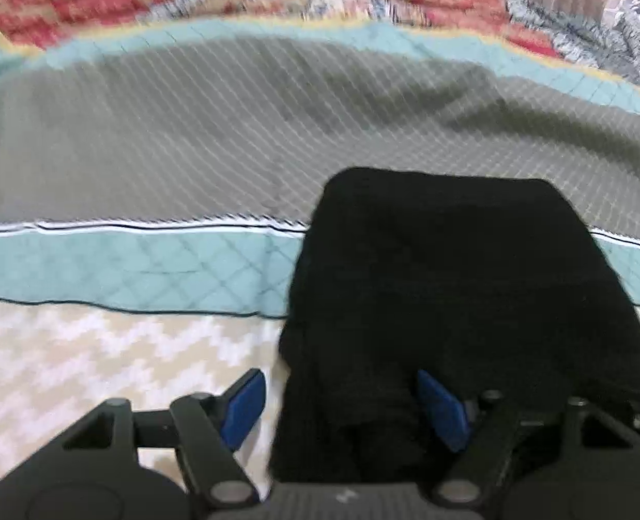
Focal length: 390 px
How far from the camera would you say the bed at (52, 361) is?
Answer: 20.4 cm
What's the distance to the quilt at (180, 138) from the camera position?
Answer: 37.1 cm
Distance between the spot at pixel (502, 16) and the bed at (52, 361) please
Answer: 94.7 cm
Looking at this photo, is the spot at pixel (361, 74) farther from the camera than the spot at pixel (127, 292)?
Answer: Yes
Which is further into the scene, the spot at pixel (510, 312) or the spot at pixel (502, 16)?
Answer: The spot at pixel (502, 16)
